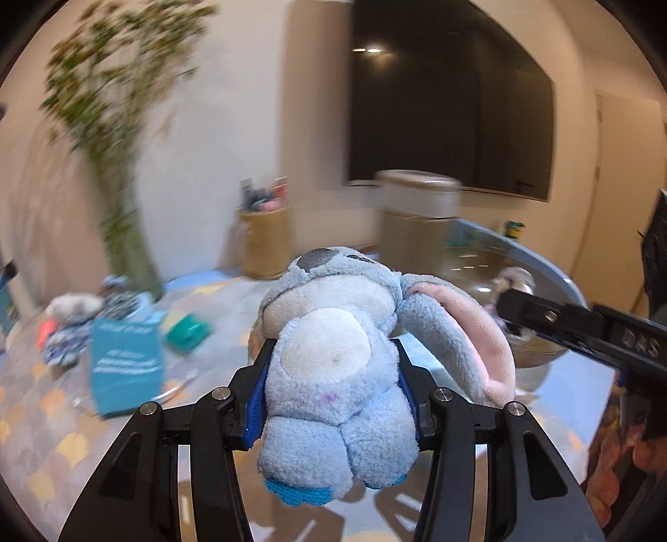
So how far away from us is the point at (228, 315) in this picture? 33.3 cm
the camera and the point at (241, 139) more than 50 cm apart? no
From where this photo was taken, how far away is the point at (311, 227)? 51.8 cm
is the point at (383, 278) nearer to camera compared to the point at (142, 125) yes
